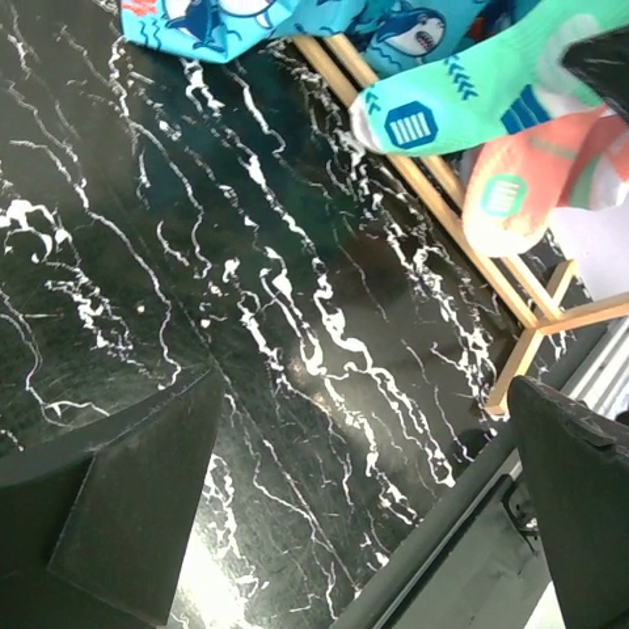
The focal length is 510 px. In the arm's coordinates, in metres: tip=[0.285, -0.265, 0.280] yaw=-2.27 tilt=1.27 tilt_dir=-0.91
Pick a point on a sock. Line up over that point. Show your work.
Sock: at (522, 169)
Going straight down, the gripper lands at: (151, 449)
Offset right in the image ≈ 0.286 m
Offset up in the image ≈ 0.281 m
Image right, in the arm's axes = (cos(yaw), sin(yaw)) = (cos(-2.27), sin(-2.27)) = (-0.644, -0.765)
Image up, in the arm's axes = (-sin(yaw), cos(yaw)) = (0.765, -0.644)
Move = offset right × image right + offset up × image up = 0.286 × (-0.644, -0.765) + 0.281 × (0.765, -0.644) = (0.031, -0.400) m
New position = tip + move = (0.285, -0.265) + (0.031, -0.400) = (0.316, -0.665) m
Distance to move = √(0.031² + (-0.400)²) = 0.401 m
Already lined up (within 0.02 m)? 0.401 ≥ 0.02, so no
